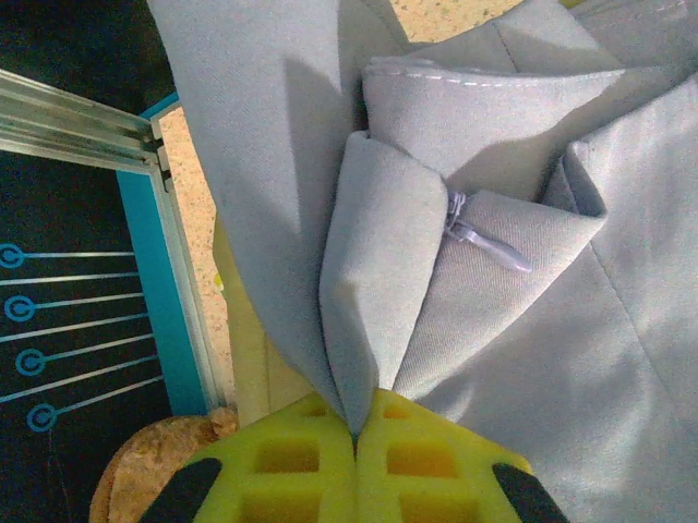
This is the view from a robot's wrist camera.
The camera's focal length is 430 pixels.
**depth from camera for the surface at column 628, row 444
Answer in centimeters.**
The z-distance from the camera to the surface at column 628, row 444 is 14.4 cm.

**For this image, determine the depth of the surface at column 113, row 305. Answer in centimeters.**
The camera sees the surface at column 113, row 305 at a depth of 34.1 cm.

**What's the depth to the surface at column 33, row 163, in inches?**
From the lens, the surface at column 33, row 163 is about 12.5 in away.

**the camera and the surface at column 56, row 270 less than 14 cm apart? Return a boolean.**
false

